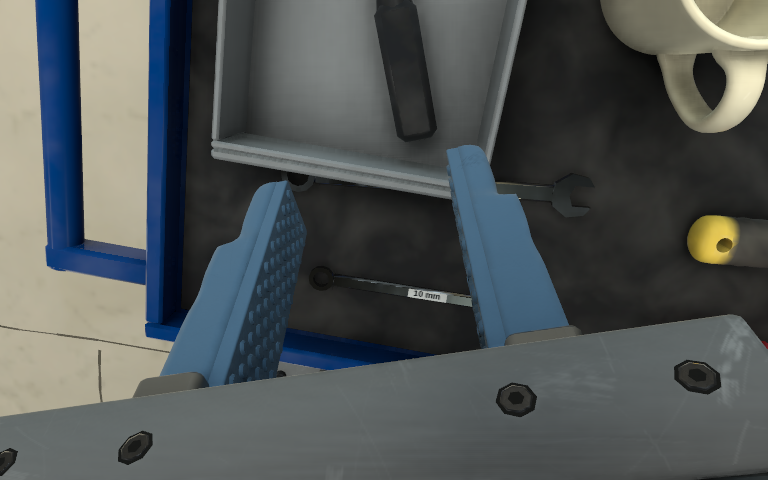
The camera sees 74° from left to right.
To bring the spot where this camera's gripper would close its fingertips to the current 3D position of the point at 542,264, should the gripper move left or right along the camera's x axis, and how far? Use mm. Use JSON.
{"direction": "right", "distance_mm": 34}

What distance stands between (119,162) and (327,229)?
3.179ft

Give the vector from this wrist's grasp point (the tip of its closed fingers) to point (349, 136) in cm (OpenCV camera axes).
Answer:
(-1.8, -5.0, 15.9)

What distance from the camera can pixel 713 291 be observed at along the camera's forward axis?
0.327 metres

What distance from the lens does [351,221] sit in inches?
13.03

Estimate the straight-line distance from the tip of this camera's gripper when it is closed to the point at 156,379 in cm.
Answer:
8.4

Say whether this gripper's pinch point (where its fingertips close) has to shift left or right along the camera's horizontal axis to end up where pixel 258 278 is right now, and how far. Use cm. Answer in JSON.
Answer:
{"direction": "left", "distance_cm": 2.5}

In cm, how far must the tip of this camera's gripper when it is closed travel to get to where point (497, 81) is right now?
14.5

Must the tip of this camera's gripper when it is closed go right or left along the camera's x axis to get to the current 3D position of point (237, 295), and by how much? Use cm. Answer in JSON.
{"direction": "left", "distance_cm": 2.9}

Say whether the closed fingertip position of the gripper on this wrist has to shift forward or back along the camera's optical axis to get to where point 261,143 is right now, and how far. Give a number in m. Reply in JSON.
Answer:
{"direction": "forward", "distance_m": 0.135}

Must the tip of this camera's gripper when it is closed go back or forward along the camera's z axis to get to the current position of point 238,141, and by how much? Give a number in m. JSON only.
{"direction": "forward", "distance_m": 0.129}

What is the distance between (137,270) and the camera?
14.48 inches

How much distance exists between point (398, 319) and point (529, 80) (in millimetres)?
175

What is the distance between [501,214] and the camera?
11.3 cm

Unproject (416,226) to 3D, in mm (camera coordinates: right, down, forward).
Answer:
(21, -9, 329)

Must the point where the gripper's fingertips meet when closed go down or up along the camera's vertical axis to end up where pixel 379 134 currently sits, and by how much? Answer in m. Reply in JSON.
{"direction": "up", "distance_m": 0.050}

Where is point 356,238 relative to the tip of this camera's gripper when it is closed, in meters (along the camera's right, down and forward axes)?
(-0.015, 0.013, 0.180)

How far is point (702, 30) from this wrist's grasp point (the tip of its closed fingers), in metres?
0.154

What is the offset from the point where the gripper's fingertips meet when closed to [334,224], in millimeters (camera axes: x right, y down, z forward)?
(-29, 4, 179)

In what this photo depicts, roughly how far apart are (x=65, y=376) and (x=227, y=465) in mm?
1509
